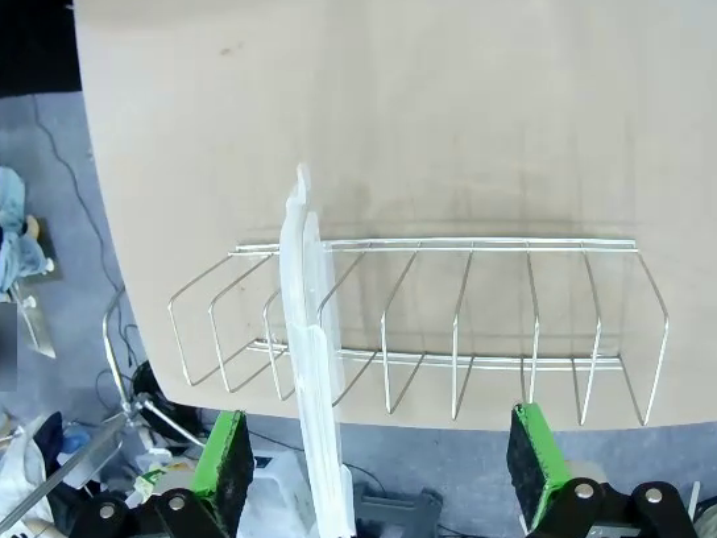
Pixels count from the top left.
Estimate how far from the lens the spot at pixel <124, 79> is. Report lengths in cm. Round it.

Approximately 36 centimetres

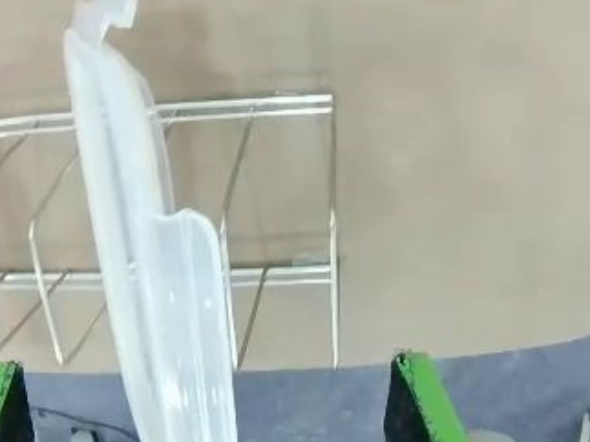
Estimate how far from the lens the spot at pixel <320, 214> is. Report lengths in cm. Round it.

Approximately 33 centimetres

